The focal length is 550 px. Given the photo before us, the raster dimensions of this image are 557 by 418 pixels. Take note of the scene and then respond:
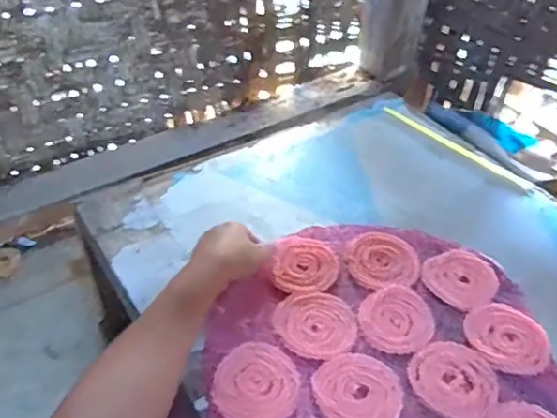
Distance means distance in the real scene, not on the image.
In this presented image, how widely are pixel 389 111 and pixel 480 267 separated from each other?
1.051ft

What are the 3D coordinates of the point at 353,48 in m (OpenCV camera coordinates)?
(0.159, -0.338, 1.158)

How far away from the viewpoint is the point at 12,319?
858 mm

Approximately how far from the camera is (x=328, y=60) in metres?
1.14

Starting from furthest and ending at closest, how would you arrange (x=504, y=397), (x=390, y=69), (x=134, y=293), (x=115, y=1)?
(x=390, y=69) > (x=115, y=1) > (x=134, y=293) > (x=504, y=397)

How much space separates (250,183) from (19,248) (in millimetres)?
457

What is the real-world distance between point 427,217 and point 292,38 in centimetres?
50.5

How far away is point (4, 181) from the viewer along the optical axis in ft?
2.97

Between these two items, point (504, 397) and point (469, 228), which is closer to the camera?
point (504, 397)

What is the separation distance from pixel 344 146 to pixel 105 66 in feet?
1.37

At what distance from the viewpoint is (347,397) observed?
504 mm

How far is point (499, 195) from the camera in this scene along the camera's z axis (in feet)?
2.39

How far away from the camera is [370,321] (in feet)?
1.86

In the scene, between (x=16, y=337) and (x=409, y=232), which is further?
(x=16, y=337)

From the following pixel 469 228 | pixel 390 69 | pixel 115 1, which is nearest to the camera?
pixel 469 228

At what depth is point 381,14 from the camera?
1017 millimetres

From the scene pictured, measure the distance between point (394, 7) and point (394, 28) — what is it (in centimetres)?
4.5

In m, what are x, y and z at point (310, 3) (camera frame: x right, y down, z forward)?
(0.060, -0.381, 1.020)

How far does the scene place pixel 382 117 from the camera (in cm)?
84.4

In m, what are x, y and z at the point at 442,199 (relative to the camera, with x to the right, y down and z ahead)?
(0.216, -0.013, 0.728)

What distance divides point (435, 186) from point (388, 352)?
284 millimetres

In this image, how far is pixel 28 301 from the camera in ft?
2.84

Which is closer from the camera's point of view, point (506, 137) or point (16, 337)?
point (16, 337)
